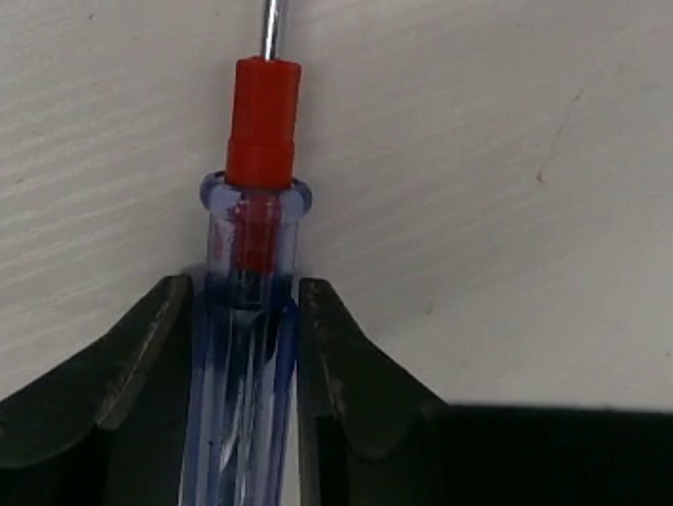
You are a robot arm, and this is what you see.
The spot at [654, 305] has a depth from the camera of 0.172 metres.
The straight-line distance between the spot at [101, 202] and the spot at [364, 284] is 0.055 metres.
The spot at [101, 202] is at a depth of 0.139 metres.
